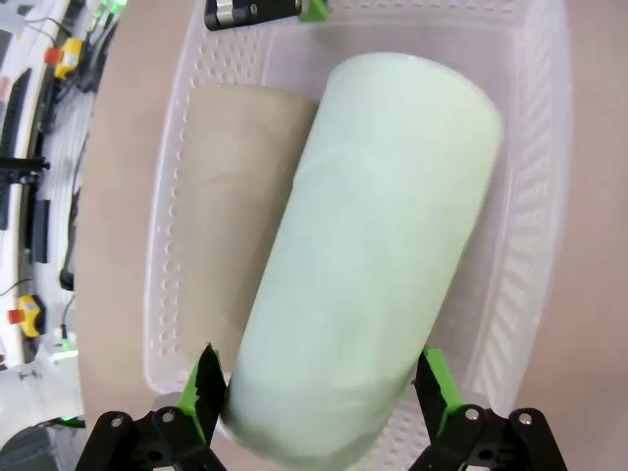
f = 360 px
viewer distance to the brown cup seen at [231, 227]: 16.6 cm.
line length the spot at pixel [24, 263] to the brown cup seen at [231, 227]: 93.1 cm.
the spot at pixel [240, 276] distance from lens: 17.4 cm.
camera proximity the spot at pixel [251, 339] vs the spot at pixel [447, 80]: The spot at pixel [447, 80].
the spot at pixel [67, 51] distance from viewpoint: 54.7 cm.
